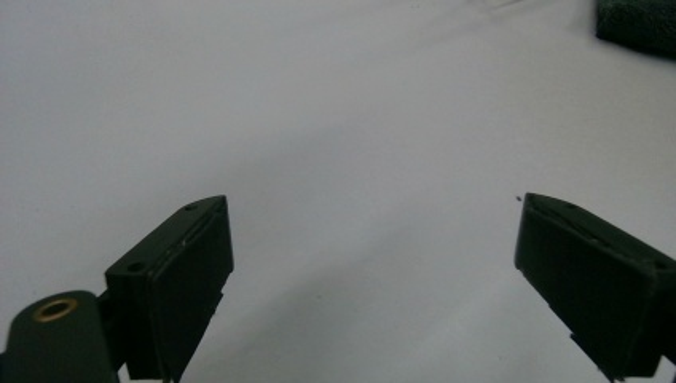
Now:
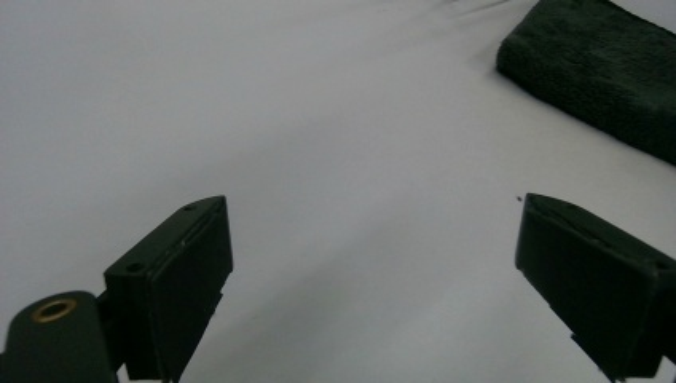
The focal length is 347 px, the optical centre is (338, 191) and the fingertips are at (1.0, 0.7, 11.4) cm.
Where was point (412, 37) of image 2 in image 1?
[445, 32]
